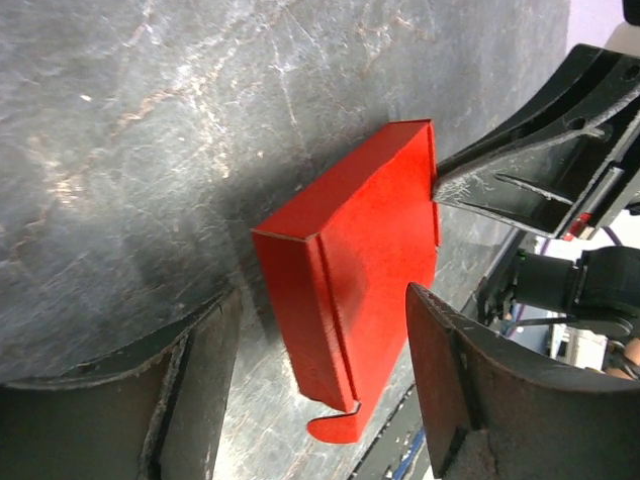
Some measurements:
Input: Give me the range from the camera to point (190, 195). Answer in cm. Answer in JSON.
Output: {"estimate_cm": 13.4}
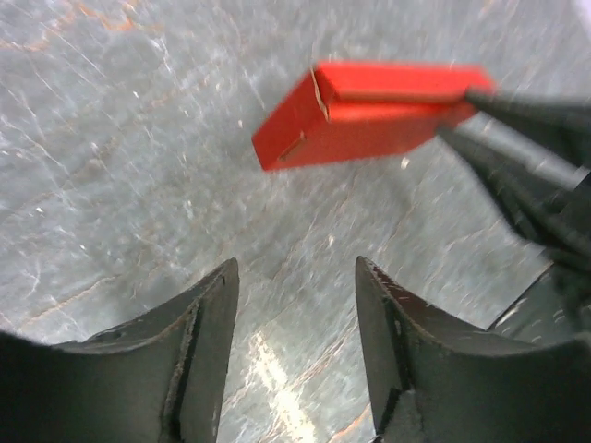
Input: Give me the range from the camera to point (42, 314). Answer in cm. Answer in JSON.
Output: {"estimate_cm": 16.6}
